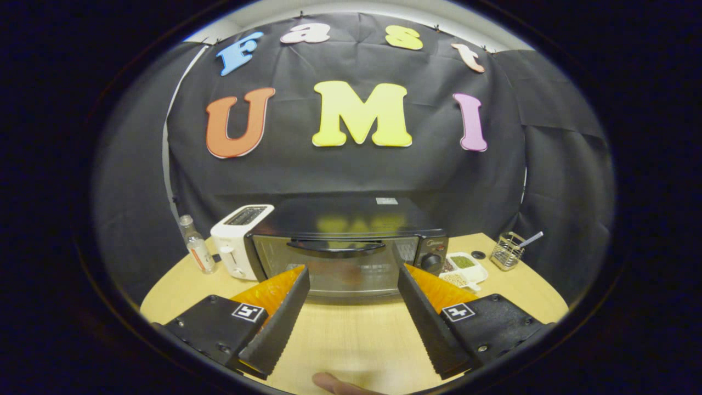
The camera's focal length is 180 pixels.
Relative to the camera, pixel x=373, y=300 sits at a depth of 321 mm.
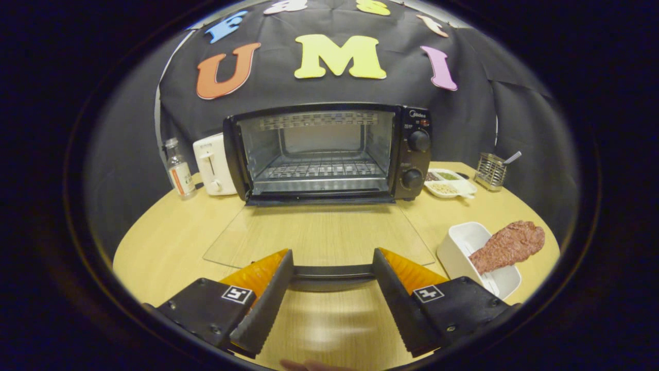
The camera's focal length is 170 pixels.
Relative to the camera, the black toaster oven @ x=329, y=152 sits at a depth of 468 mm.
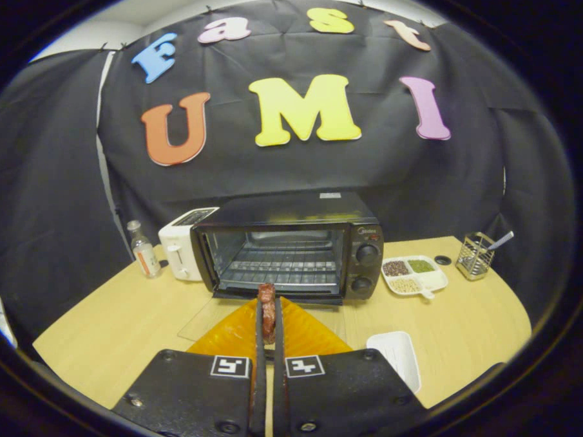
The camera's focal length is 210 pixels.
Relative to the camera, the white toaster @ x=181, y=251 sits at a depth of 440 mm.
